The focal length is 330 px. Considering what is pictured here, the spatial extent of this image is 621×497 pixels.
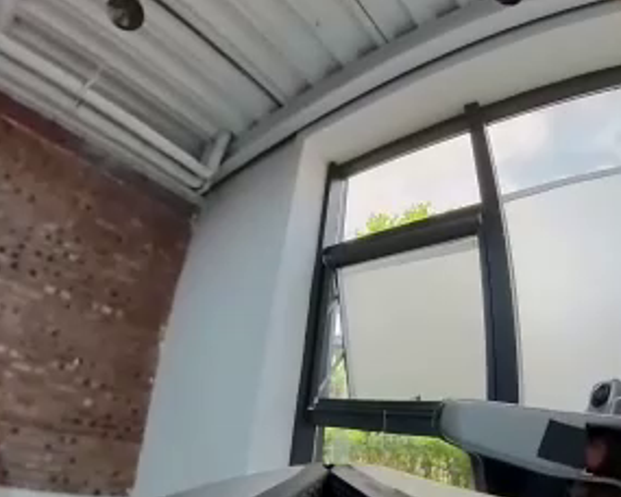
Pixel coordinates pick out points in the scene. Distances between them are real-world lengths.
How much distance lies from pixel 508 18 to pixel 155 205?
98.03 inches

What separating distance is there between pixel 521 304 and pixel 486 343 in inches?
8.67

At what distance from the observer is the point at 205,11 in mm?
1684

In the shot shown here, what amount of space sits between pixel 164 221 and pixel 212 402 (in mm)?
1509

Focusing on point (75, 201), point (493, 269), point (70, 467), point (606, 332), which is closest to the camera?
point (606, 332)

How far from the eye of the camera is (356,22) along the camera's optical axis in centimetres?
166.8

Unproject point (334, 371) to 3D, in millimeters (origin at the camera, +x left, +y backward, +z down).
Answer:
(-118, -1560, 616)

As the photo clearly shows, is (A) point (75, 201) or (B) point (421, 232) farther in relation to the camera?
(A) point (75, 201)

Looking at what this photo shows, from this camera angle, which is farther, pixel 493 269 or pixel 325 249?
pixel 325 249

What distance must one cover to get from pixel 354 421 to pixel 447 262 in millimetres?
832

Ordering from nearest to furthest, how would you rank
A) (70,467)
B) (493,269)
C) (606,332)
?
(606,332) → (493,269) → (70,467)

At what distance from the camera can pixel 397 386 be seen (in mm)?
1312

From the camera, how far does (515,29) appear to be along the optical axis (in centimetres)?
130.7

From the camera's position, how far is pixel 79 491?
1.394 m

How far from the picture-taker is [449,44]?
1.474 meters

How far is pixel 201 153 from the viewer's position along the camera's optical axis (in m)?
2.644

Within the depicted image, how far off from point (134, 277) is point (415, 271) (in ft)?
5.990

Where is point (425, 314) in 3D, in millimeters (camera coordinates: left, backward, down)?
(-517, -1389, 289)

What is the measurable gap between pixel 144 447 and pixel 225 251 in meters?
1.385

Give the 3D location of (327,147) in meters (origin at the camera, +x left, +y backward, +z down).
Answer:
(-0.107, -2.083, -0.647)

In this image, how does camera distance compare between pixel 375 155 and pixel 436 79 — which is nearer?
pixel 436 79

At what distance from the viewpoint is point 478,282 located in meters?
1.293

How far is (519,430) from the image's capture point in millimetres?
127
